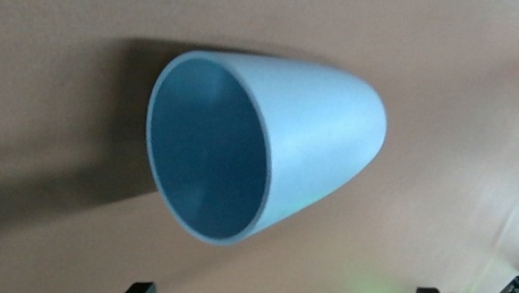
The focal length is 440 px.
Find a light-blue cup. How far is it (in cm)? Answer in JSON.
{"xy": [238, 133], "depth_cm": 23.0}
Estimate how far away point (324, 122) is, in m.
0.180
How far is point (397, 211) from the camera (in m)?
0.442
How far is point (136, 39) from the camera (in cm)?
17.4
